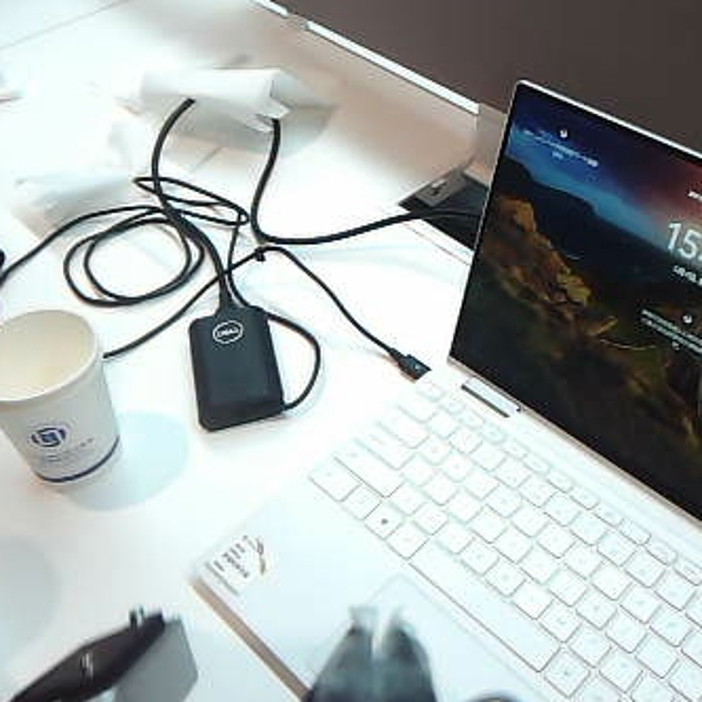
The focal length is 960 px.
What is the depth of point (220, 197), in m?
0.802
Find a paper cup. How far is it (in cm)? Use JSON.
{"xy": [45, 391], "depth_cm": 52.6}
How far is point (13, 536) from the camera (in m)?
0.563
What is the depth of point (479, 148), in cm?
83.2
